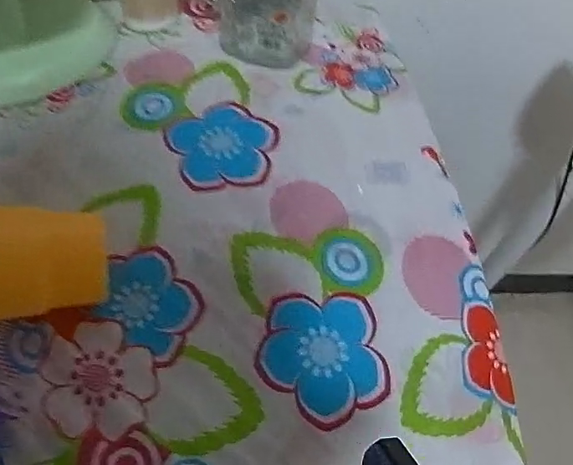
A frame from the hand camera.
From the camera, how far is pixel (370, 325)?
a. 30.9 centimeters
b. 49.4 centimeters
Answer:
a. 30.9 centimeters
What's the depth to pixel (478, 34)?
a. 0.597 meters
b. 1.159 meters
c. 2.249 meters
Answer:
a. 0.597 meters
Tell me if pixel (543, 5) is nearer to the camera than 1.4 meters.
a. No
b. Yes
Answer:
b. Yes
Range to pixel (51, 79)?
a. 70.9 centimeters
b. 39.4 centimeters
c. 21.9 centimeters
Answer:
b. 39.4 centimeters
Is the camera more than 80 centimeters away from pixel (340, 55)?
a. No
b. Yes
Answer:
a. No
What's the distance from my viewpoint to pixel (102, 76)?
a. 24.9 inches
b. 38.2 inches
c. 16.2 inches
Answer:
c. 16.2 inches
